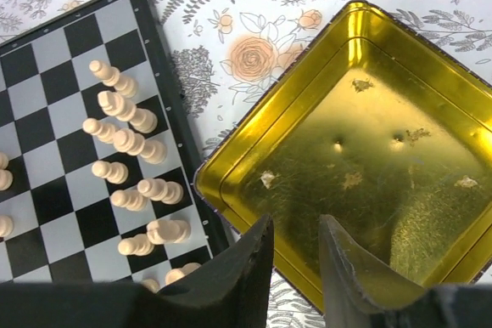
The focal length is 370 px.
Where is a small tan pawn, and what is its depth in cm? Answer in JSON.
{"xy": [111, 171], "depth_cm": 27.1}
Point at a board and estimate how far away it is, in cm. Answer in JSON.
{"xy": [16, 97], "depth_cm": 31.1}
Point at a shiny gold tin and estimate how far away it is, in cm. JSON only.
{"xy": [381, 141], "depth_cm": 27.4}
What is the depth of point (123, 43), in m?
0.303
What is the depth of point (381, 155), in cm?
27.3
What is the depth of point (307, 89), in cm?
27.9
